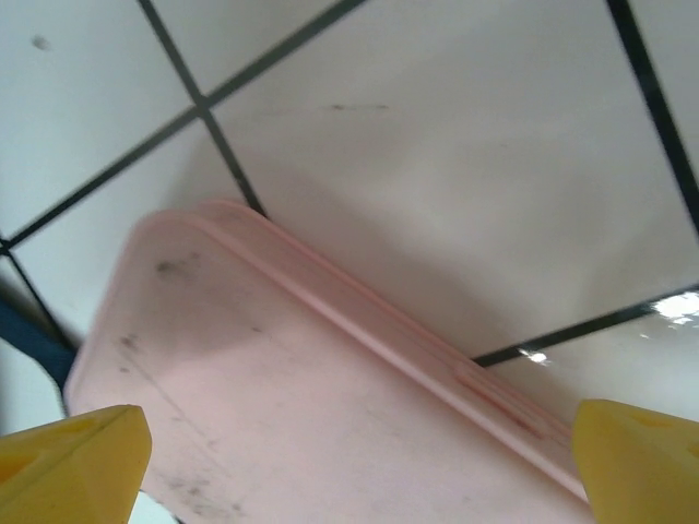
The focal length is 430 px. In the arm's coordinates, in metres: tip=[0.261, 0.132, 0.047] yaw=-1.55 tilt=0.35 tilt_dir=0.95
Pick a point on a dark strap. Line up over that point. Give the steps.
Dark strap: pixel (20, 332)
Where the gripper would land: (375, 389)
Gap right in the picture ≈ -0.144 m
Gap up in the picture ≈ -0.006 m, after correcting for the viewing angle (in raw pixels, the point is above the landing spot)
Picture right, in the arm's axes = (cos(yaw), sin(yaw)) = (cos(-1.55), sin(-1.55)) = (0.021, -1.000)
Picture up, in the arm's axes = (-sin(yaw), cos(yaw)) = (1.000, 0.021)
Move = gap right · picture right + gap up · picture up = -0.144 · (0.021, -1.000) + (-0.006) · (1.000, 0.021) = (-0.009, 0.144) m
New position = tip + move = (0.261, 0.132) + (-0.009, 0.144) = (0.252, 0.276) m
Distance to move = √((-0.009)² + 0.144²) = 0.144 m
Lined up already (within 0.02 m)? 0.144 ≥ 0.02, so no
